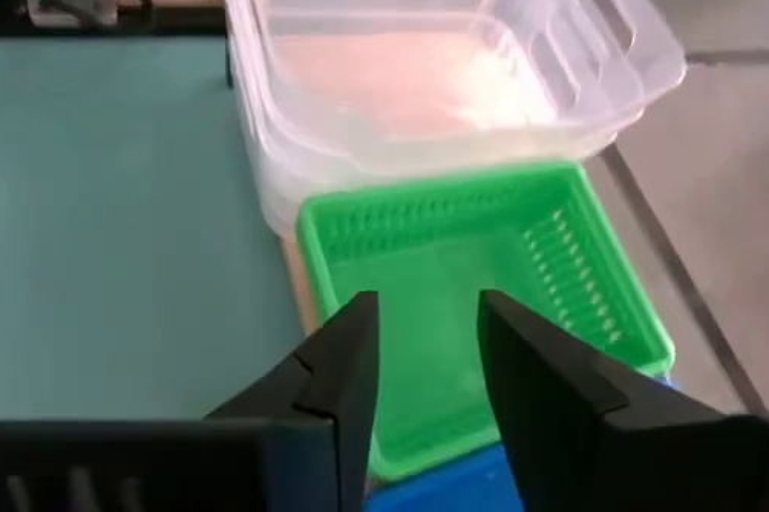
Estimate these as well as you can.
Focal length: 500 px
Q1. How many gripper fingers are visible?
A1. Two gripper fingers are visible.

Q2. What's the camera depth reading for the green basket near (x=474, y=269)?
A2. 29.8 centimeters

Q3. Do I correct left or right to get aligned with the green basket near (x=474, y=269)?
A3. Right

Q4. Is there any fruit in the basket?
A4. No, it's empty.

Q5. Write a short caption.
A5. A gripper reaches over an empty plastic basket beside a clear container.

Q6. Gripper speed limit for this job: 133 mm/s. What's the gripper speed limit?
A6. 133 mm/s

